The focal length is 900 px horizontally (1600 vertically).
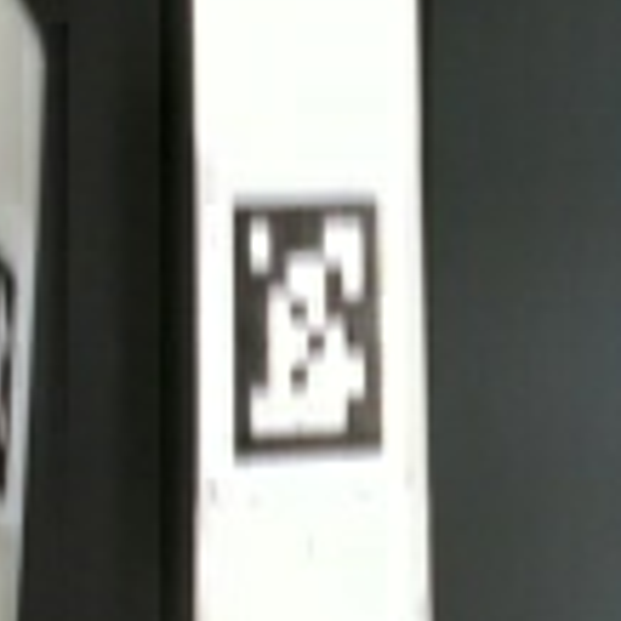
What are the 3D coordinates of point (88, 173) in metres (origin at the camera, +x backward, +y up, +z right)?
(-0.152, 0.012, -0.036)

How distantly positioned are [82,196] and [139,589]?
0.04 meters

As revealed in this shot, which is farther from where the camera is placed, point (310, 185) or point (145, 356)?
point (145, 356)

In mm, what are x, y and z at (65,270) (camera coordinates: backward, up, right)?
(-150, 4, -39)

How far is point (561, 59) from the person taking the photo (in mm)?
152

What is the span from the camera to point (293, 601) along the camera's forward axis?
0.374ft

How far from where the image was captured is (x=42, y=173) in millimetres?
152

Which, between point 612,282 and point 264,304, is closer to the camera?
point 264,304

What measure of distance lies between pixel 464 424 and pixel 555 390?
0.02 m

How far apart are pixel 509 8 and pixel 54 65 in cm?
7.6

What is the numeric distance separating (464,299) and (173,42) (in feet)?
0.18

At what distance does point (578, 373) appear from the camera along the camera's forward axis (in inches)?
5.82

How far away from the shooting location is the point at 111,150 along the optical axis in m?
0.15

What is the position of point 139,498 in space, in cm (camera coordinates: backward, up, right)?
(-14.7, -1.7, -2.7)

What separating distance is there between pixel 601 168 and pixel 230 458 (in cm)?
7.3

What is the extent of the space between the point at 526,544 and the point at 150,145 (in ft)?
0.24

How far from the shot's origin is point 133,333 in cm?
14.9

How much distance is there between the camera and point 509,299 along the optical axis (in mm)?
149

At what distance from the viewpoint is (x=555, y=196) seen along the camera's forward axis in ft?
0.49

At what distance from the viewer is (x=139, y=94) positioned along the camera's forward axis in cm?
15.2
